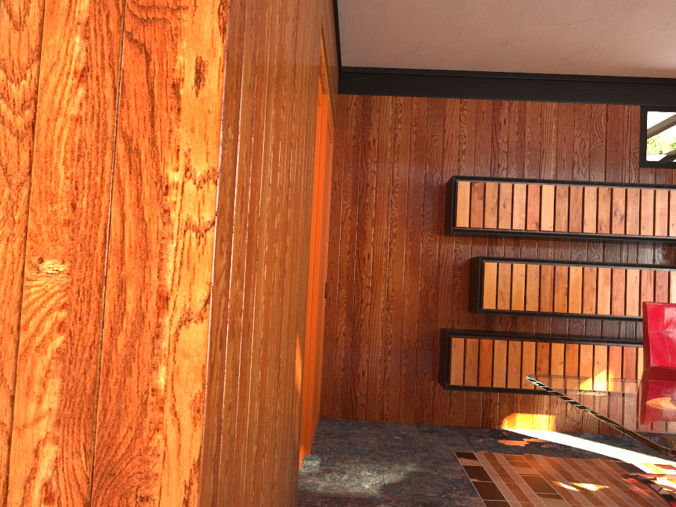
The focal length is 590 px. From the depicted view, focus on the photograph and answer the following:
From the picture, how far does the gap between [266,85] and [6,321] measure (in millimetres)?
658

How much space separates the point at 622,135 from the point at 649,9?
1167 mm

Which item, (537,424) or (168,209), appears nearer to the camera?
(168,209)

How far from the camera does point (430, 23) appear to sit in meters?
3.56

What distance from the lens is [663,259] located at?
420 centimetres

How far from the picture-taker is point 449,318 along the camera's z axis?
423 cm

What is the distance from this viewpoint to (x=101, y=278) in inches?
32.7

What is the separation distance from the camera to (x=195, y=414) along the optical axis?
0.82 meters

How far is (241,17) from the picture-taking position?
936mm

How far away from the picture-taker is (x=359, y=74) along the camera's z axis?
4341 mm

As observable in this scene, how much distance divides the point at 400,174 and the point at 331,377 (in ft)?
5.12

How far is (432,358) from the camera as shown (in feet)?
13.8

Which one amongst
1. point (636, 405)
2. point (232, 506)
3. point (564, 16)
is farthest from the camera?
point (564, 16)

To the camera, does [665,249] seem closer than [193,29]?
No

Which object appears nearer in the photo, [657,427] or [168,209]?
[168,209]

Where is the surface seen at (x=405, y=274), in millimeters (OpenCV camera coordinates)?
(487, 151, 4251)

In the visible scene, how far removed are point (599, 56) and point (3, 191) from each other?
401 centimetres

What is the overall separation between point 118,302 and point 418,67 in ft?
12.6

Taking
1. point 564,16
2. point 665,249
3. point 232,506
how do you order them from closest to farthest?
point 232,506
point 564,16
point 665,249

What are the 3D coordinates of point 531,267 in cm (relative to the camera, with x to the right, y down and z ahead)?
(129, 9, 391)

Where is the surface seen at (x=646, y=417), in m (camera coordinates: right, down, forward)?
(0.87, 0.46, 1.65)

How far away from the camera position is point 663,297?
3.88 meters

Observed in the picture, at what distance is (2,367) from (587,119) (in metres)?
4.29
